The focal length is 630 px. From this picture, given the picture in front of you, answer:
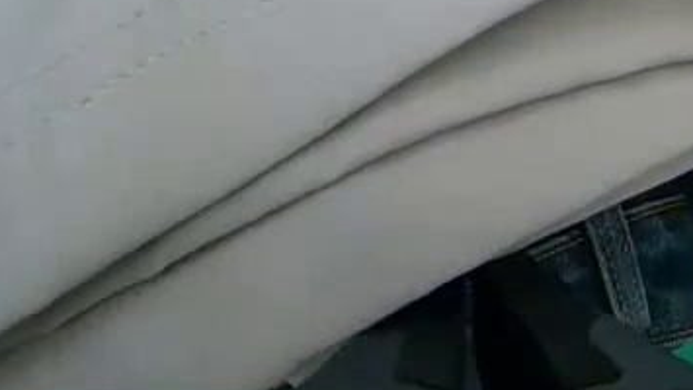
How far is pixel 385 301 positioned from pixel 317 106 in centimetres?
2.7

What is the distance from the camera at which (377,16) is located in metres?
0.077

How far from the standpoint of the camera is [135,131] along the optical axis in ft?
0.253

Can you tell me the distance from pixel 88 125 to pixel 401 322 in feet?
0.144

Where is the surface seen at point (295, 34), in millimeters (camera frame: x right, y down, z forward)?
(-6, -20, 77)

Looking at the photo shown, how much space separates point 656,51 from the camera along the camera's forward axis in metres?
0.092

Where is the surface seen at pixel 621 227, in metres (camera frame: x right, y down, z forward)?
(0.074, 0.009, 0.164)

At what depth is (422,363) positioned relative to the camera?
6.4cm

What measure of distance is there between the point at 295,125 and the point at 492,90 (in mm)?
28

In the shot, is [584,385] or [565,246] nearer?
[584,385]

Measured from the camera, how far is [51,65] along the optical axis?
7.9cm

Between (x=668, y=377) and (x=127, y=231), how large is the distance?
0.060 m

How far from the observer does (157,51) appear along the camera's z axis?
78 mm

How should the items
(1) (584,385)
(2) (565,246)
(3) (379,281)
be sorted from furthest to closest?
(2) (565,246) → (3) (379,281) → (1) (584,385)

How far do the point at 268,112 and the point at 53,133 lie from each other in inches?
1.02

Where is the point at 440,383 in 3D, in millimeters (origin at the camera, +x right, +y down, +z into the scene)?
(9, 18, 62)

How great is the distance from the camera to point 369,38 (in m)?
0.076

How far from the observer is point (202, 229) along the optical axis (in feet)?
0.264

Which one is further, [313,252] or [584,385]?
[313,252]

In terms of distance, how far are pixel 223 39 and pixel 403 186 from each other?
3.0 cm

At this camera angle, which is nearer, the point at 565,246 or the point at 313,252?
the point at 313,252

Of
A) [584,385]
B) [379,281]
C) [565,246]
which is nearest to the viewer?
[584,385]

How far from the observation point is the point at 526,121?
90 millimetres
